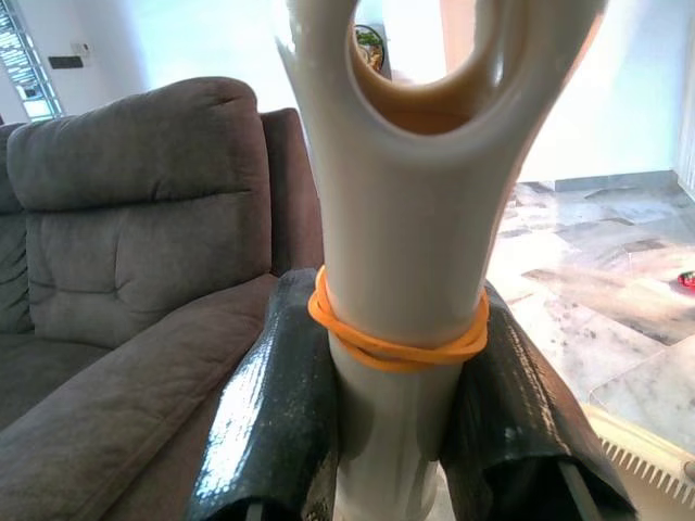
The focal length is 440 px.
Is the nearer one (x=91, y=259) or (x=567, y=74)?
(x=567, y=74)

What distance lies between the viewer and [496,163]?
6.8 centimetres

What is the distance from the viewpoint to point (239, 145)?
84.3 centimetres

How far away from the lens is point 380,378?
0.06 meters

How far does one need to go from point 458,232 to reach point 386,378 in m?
0.03

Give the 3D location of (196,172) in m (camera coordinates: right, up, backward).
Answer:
(-0.291, 0.162, -0.840)

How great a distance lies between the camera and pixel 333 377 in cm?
6.5

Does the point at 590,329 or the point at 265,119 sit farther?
the point at 590,329

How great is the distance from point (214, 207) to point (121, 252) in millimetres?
233

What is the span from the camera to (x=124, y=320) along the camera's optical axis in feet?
2.97

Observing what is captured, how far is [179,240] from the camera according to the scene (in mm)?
851

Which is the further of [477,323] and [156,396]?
[156,396]

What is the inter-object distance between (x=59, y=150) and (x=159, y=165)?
0.818 feet

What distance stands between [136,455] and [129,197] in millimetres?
537

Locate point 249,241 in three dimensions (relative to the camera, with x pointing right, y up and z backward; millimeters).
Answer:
(-195, 31, -859)

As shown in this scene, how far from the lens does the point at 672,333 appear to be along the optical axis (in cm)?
126.6

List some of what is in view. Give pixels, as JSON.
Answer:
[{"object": "orange rubber band", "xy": [394, 348]}]

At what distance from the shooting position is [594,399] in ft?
3.59
